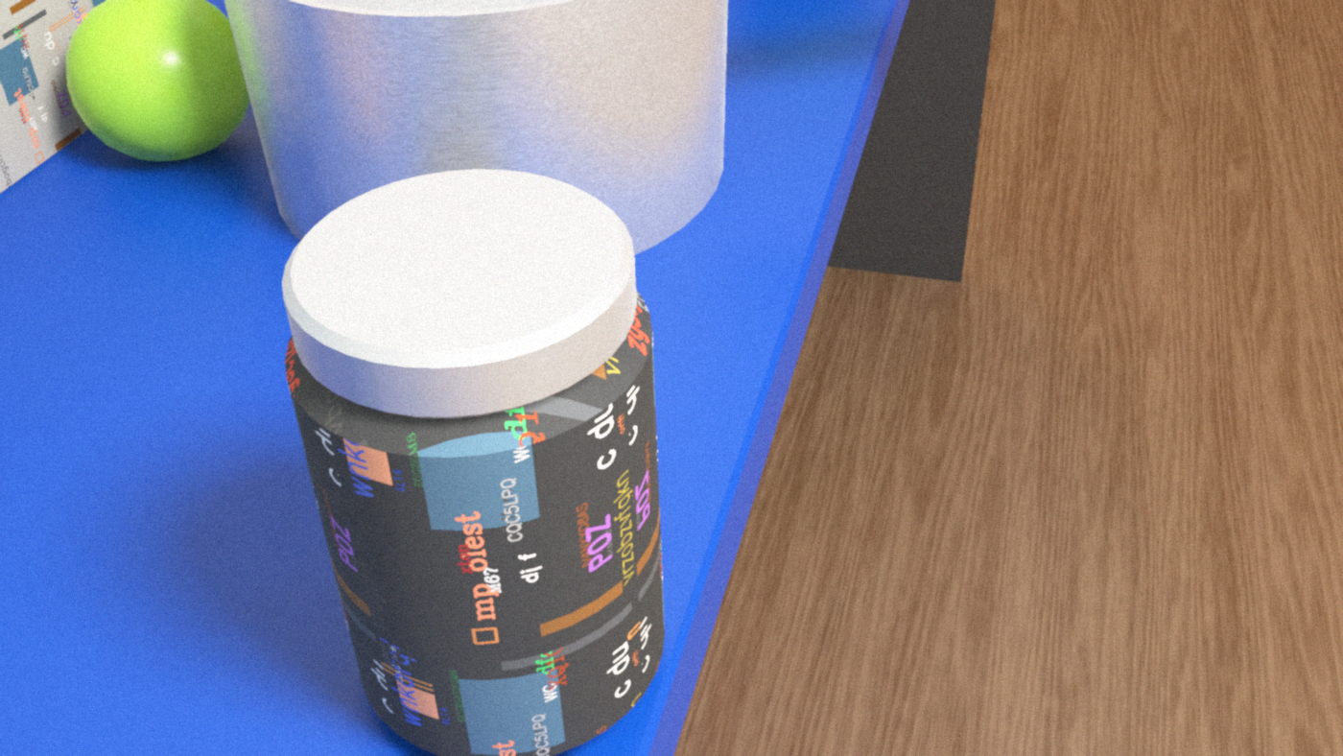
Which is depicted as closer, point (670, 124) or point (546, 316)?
point (546, 316)

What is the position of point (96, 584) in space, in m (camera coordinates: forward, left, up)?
(0.361, 0.146, -0.053)

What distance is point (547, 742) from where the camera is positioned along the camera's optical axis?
30.6 centimetres

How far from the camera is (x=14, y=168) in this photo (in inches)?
20.51

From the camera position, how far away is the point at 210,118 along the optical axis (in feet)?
1.672

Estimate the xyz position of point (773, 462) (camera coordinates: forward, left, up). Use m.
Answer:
(1.723, -0.124, -0.103)

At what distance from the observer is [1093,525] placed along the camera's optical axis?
5.330 ft

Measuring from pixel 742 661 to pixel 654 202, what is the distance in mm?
1074

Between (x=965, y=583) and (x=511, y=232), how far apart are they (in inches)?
53.39

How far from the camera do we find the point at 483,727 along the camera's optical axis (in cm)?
30.0

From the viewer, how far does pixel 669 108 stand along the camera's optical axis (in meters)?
0.453

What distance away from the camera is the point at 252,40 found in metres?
0.439

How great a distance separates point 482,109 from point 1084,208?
1879 mm

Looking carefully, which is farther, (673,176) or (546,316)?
(673,176)

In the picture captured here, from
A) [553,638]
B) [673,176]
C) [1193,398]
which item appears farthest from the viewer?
[1193,398]

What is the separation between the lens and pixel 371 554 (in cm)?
27.6

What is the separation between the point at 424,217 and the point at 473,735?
0.110m
